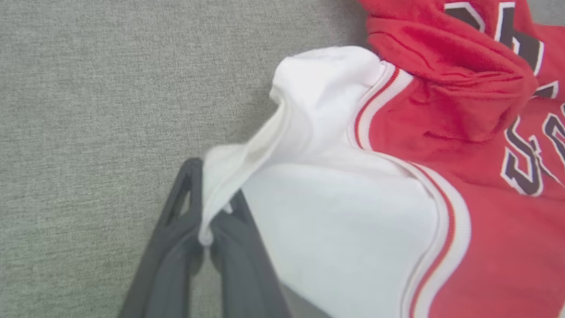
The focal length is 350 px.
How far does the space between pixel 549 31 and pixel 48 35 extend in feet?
1.07

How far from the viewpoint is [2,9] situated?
173 mm

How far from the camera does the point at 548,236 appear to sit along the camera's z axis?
0.18m

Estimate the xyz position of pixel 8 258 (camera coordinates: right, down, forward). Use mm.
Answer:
(-117, 43, 135)

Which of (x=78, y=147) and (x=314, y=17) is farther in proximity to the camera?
(x=314, y=17)

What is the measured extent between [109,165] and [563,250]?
0.21 meters

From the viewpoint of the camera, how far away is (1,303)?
0.13 m

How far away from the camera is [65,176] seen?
0.15 meters

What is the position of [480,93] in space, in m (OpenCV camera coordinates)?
(0.097, -0.033, 0.189)

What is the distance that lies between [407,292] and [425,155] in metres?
0.09

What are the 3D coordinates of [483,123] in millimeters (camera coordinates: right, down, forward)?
(101, -19, 195)

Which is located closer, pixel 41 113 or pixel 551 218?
pixel 41 113

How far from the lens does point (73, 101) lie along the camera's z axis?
0.17 m

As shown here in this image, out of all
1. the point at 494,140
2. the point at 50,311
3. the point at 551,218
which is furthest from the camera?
the point at 494,140

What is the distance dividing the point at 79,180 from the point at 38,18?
0.340 ft

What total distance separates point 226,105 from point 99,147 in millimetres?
70

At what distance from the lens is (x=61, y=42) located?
0.17 meters

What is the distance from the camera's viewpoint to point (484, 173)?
204mm

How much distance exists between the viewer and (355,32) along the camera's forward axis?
23.4cm

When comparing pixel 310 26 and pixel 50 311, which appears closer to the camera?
pixel 50 311

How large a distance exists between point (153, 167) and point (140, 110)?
33 millimetres

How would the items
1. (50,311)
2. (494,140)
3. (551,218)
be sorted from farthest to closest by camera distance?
(494,140) > (551,218) > (50,311)

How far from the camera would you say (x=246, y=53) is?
20.5cm
